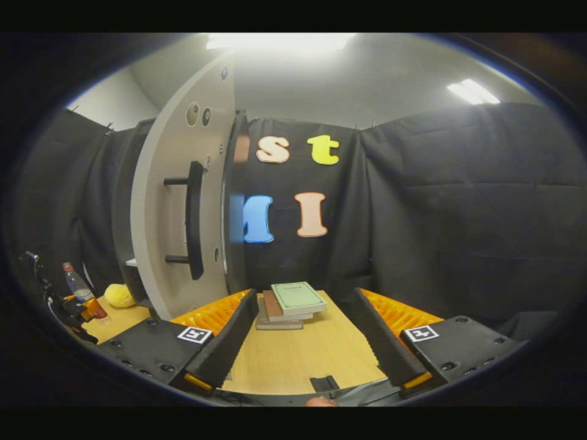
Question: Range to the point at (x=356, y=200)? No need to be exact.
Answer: It's 114 cm away.

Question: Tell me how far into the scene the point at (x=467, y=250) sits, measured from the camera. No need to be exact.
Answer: 57 cm, roughly.

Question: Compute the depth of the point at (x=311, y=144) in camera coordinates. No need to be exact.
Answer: Estimated at 116 cm.

